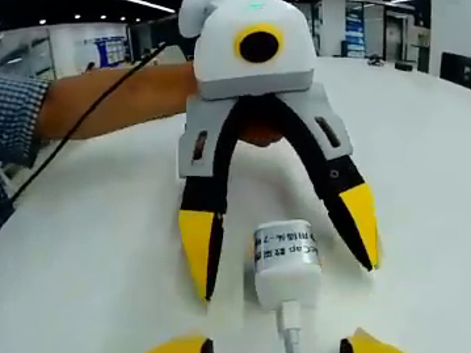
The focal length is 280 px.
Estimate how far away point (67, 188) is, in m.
0.294
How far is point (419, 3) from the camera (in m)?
2.299
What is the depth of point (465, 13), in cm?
167.2
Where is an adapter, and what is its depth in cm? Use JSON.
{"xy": [286, 251], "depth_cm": 14.0}
